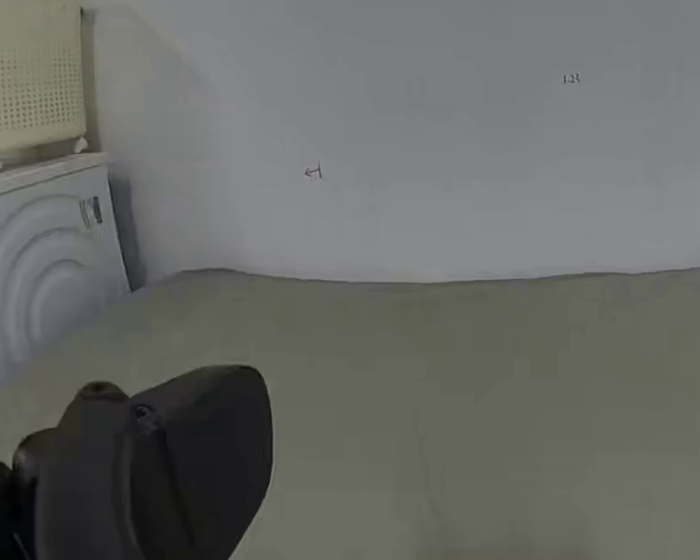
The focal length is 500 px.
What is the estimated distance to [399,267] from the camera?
1.27 m

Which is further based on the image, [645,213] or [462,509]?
[645,213]

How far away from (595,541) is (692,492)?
129 millimetres

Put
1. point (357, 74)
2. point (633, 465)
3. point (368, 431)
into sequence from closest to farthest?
point (633, 465) < point (368, 431) < point (357, 74)

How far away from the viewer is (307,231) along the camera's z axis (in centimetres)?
131.7

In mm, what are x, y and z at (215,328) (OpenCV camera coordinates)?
(-287, 109, 1065)

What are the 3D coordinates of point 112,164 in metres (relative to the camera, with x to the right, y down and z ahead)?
(-0.765, -0.311, 1.470)

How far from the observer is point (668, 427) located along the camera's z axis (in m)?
0.55

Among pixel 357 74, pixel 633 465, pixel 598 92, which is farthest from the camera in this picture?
pixel 357 74

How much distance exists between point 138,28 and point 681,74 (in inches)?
58.49

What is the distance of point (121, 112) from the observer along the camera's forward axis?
139.7cm

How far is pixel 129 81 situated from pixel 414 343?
3.693ft

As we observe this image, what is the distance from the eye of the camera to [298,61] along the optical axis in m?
1.17

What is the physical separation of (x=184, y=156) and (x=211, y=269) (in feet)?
1.05

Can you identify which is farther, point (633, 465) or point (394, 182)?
point (394, 182)

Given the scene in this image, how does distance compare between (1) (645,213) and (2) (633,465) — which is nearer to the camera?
(2) (633,465)

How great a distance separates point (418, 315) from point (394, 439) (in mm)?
397

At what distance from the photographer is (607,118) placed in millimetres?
978

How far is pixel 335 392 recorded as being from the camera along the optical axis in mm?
795

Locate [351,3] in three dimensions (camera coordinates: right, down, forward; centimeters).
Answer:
(-2.5, -65.0, 107.1)

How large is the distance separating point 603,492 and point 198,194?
1.24 m

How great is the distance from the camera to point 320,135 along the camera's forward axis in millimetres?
1213

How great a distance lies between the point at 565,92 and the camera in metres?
0.99
